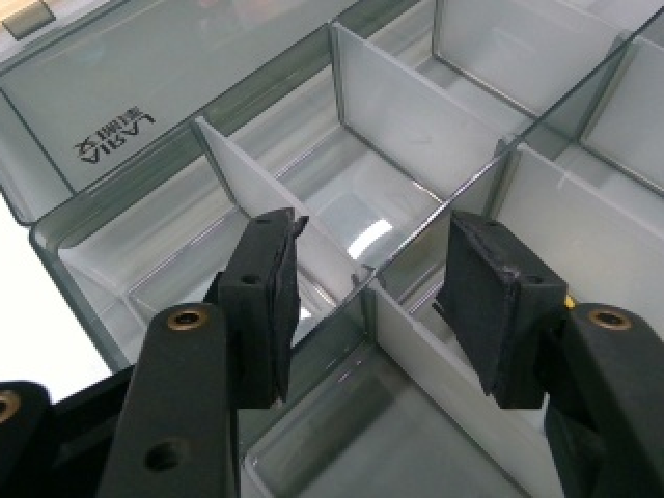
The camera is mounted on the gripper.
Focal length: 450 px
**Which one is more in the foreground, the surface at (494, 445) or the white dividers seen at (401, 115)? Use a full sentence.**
Looking at the surface at (494, 445) and the white dividers seen at (401, 115), the camera sits closer to the surface at (494, 445).

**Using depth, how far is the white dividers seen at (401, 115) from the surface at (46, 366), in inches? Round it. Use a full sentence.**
The actual distance between the white dividers seen at (401, 115) and the surface at (46, 366) is close to 5 in.

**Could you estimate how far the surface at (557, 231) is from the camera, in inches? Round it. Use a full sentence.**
Relative to the camera, the surface at (557, 231) sits at a depth of 4 in.

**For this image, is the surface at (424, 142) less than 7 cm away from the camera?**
no

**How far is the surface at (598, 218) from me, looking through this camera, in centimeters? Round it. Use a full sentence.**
Along the camera's viewing axis, the surface at (598, 218) is 10 cm out.

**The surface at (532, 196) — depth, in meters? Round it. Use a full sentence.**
The surface at (532, 196) sits 0.11 m from the camera.

